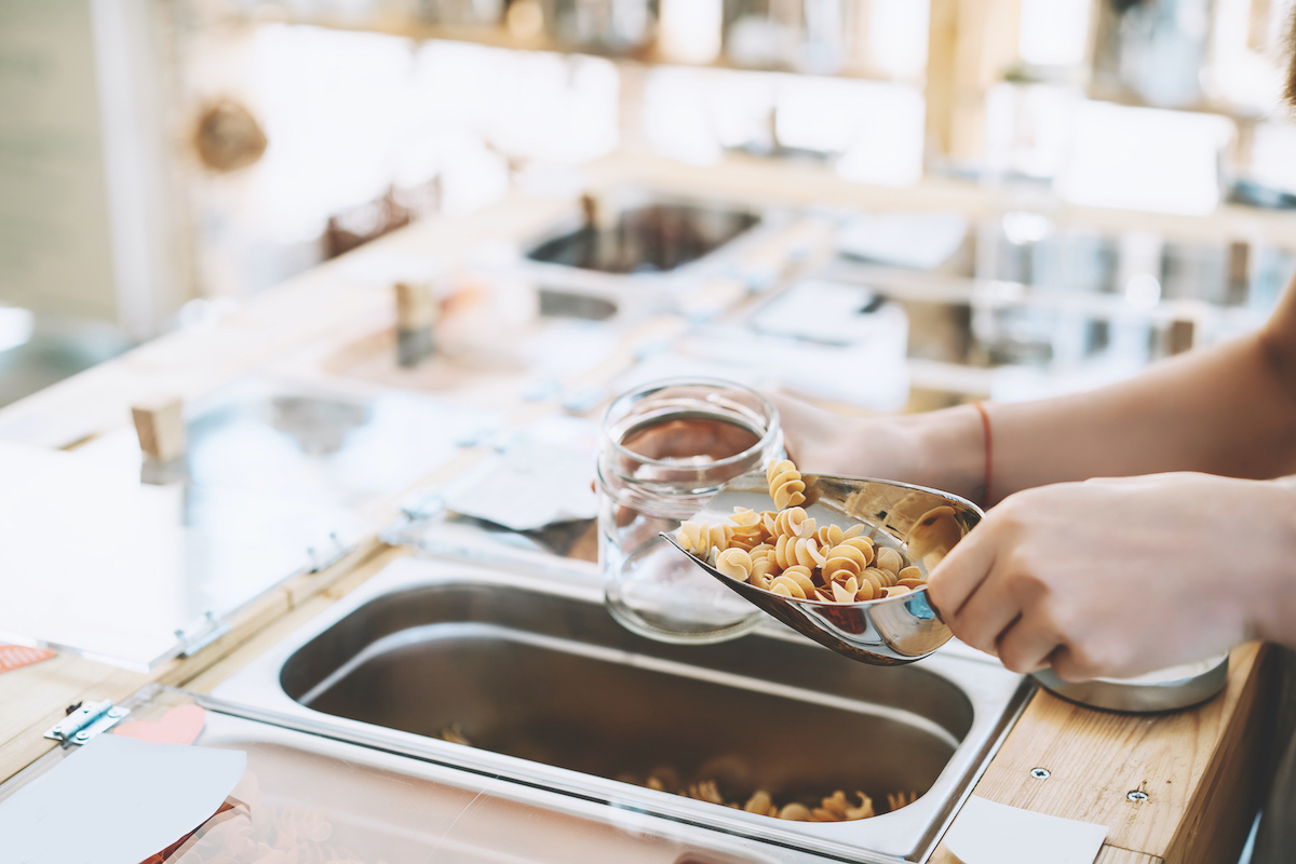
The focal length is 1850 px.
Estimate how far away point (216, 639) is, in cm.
80.0
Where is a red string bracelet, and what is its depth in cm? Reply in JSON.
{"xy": [986, 453], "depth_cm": 88.1}
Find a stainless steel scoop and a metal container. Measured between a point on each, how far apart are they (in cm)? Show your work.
Stainless steel scoop: at (887, 526), depth ≈ 72.9 cm
Metal container: at (1145, 688), depth ≈ 76.0 cm
Gap across the image ≈ 13.0 cm
Depth gap = 76.0 - 72.9 = 3.1 cm
Straight-line distance = sqrt(gap across the image^2 + depth gap^2) = sqrt(13.0^2 + 3.1^2) = 13.4 cm
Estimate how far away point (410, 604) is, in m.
0.867
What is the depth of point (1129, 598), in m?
0.650
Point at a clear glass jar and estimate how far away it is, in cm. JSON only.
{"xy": [666, 493], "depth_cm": 80.6}
